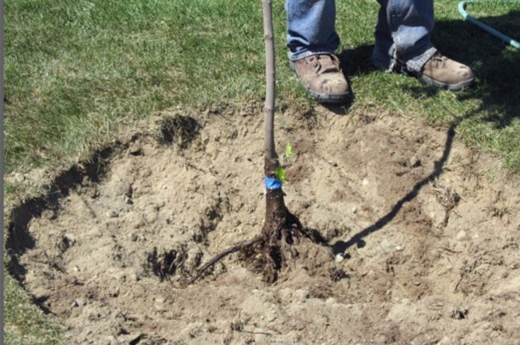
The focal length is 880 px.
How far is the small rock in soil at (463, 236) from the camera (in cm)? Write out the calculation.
Edge pixels: (455, 237), (470, 237)
Actual size ≈ 7.1 cm
Size in pixels = 470 − 455 = 15 px
Distance from the camera = focal length × actual size / size in pixels = 880 × 7.1 / 15 = 416.5 cm
